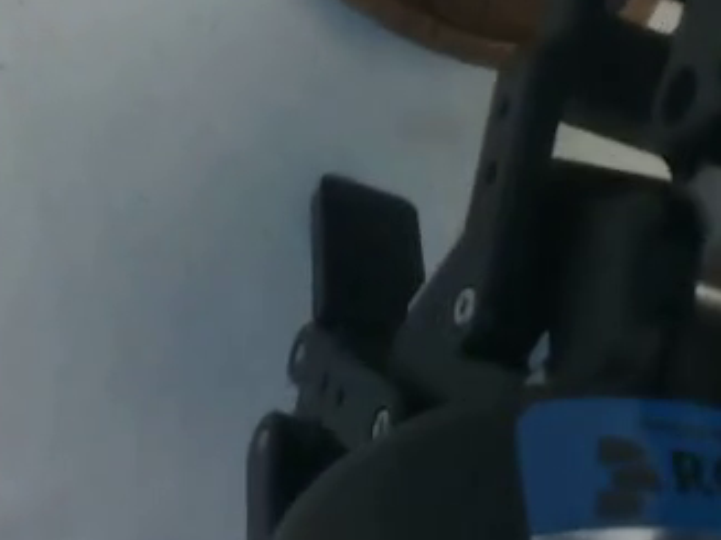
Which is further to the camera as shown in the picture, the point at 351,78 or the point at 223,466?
the point at 223,466

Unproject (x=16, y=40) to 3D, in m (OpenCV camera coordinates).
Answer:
(-0.071, -0.047, 0.270)

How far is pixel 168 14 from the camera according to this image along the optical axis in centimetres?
27.1

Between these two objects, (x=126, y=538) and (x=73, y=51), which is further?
(x=126, y=538)

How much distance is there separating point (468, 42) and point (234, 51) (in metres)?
0.048

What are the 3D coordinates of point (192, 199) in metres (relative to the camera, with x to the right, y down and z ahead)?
(-0.037, -0.016, 0.296)

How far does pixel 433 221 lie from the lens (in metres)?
0.306

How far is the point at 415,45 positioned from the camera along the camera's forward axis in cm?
28.0

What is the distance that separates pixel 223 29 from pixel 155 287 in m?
0.067

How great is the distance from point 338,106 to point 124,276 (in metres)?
0.064

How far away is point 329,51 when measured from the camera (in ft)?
0.917

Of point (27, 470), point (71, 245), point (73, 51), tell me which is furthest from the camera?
point (27, 470)

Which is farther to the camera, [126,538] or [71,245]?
[126,538]

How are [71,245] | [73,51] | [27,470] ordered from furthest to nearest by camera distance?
1. [27,470]
2. [71,245]
3. [73,51]

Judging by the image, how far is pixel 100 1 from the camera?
267 millimetres

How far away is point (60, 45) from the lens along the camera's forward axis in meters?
0.272

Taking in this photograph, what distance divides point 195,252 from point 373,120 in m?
0.052

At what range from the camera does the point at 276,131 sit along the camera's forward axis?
28.9 cm

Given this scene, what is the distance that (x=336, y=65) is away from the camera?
281 millimetres

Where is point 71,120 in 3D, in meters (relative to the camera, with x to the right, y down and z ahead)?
(-0.061, -0.032, 0.282)

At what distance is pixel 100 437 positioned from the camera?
33.1 centimetres

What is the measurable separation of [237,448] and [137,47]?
0.112m
